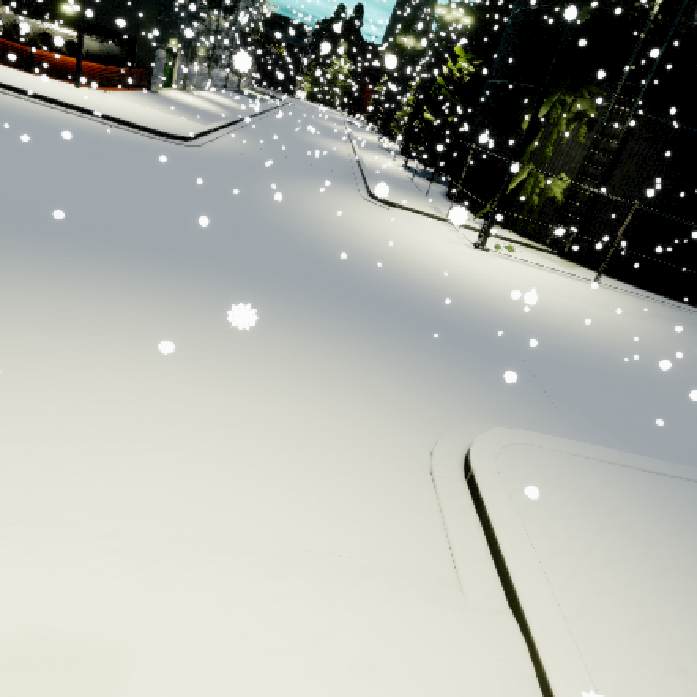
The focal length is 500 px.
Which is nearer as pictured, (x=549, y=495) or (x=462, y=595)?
(x=462, y=595)

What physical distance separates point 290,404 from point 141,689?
3536 millimetres

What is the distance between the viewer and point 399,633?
380 centimetres

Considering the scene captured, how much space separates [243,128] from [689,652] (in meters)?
30.8

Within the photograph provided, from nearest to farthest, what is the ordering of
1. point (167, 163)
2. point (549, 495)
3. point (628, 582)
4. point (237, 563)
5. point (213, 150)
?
1. point (237, 563)
2. point (628, 582)
3. point (549, 495)
4. point (167, 163)
5. point (213, 150)

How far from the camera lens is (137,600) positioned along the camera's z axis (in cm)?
351

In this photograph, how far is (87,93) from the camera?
2181 centimetres

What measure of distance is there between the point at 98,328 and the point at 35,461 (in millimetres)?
2499

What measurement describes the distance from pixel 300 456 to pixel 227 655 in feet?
7.56

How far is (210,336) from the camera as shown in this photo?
7.25m

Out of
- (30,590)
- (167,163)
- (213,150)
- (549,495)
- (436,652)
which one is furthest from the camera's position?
(213,150)

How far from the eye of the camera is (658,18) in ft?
58.4

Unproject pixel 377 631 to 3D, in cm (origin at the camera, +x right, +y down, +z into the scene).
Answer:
(23, 211, 376)

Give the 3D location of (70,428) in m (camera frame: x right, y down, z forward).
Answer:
(-2.63, 0.76, 4.95)

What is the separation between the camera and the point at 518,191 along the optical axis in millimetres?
22422

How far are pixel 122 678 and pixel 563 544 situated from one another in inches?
156

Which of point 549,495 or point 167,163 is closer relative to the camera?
point 549,495

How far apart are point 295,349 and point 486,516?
3.74 m

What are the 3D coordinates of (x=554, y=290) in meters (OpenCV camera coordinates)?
(6.56, -1.83, 15.68)

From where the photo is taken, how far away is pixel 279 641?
3.52 metres

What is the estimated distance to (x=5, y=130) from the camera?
547 inches

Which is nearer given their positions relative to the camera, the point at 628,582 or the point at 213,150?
the point at 628,582

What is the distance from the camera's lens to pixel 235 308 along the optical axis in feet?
9.74
